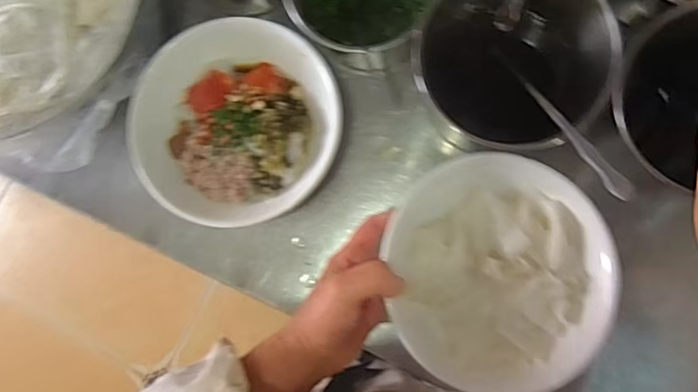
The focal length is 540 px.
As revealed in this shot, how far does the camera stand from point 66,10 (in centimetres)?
48.9

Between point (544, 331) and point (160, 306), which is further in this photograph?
point (160, 306)

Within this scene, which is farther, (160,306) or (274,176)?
(160,306)

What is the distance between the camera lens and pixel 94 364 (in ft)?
4.919

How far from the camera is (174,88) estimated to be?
51.8 cm

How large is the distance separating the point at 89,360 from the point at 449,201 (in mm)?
1420

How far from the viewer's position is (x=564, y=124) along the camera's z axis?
422 millimetres

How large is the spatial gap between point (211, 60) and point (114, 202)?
180 mm

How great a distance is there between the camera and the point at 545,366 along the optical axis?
0.381 meters

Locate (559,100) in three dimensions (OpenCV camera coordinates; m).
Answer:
(0.214, -0.097, 0.539)

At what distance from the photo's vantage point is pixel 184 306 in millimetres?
1469

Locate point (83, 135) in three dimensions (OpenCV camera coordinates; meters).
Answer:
(-0.243, -0.055, 0.492)

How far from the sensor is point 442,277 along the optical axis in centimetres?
39.3

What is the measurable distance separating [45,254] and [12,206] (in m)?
0.151

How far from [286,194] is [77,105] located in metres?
0.205

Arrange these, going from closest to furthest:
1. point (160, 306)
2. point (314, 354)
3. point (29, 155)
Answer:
point (314, 354), point (29, 155), point (160, 306)

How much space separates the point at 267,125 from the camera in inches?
19.04

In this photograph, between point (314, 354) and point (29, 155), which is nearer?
point (314, 354)

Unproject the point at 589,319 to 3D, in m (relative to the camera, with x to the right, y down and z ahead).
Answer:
(0.173, 0.088, 0.386)

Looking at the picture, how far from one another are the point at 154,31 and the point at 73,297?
1.165m

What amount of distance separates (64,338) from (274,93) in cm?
131.4

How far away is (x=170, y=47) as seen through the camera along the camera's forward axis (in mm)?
506

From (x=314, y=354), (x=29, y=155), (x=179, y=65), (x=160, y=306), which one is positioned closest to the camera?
(x=314, y=354)
